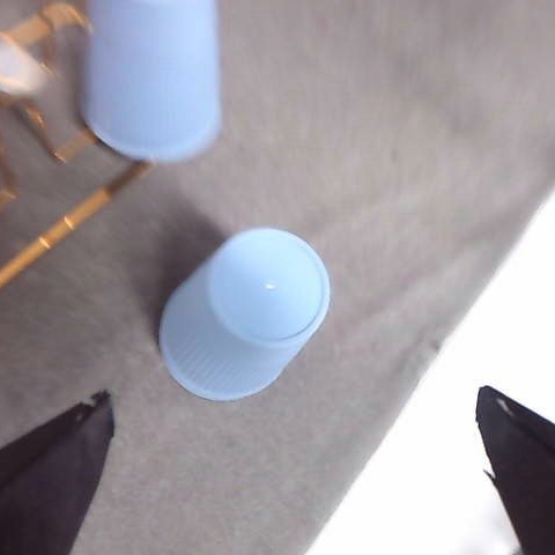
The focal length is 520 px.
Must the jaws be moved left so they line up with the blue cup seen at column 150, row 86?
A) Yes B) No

A)

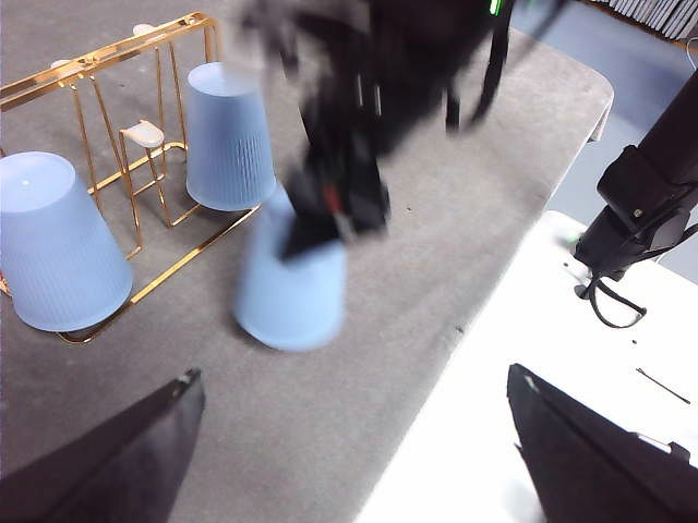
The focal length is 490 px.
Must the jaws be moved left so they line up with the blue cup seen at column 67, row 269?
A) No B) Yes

B)

